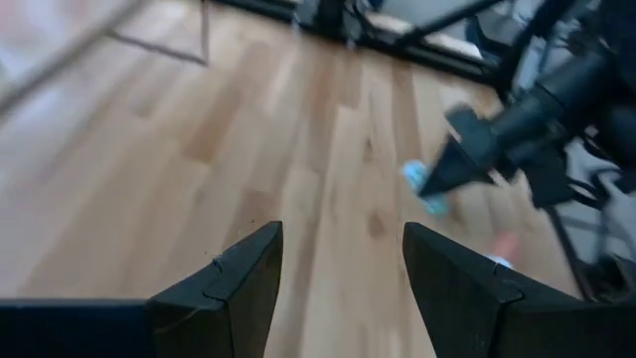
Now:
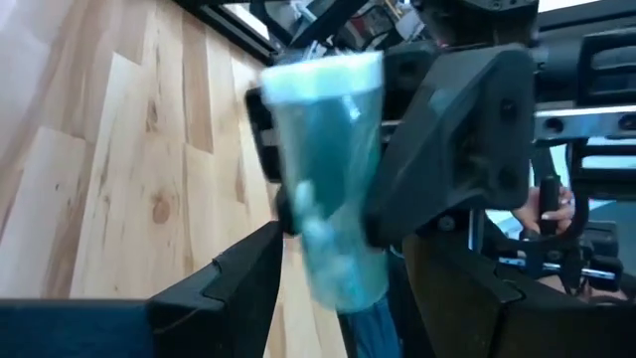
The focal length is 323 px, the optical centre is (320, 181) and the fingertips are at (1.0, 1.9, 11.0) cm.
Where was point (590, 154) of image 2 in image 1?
out of view
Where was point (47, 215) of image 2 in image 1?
[295, 228]
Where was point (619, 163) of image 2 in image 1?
out of view
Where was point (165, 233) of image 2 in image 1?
[380, 246]
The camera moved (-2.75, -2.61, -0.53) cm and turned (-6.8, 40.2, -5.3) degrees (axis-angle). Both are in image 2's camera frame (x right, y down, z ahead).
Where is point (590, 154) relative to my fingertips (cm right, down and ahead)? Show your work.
Same point in image 1: out of view, so can't triangulate
Depth by eye ~ 13.8 cm
Right of the camera ~ 11.7 cm
Down from the camera ~ -1.2 cm
Offset = (right, down, depth) - fingertips = (11.7, -1.2, 13.8) - (1.0, 1.9, 11.0) = (10.7, -3.1, 2.8) cm
Is that point where the fingertips would close? no
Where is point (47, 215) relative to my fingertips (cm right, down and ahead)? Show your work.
Same point in image 1: (295, 228)
Lens distortion: too large to triangulate
Depth by eye ~ 25.0 cm
Right of the camera ~ -21.4 cm
Down from the camera ~ 2.6 cm
Offset = (right, down, depth) - fingertips = (-21.4, 2.6, 25.0) - (1.0, 1.9, 11.0) = (-22.4, 0.7, 14.0) cm
Is that point where the fingertips would close? no
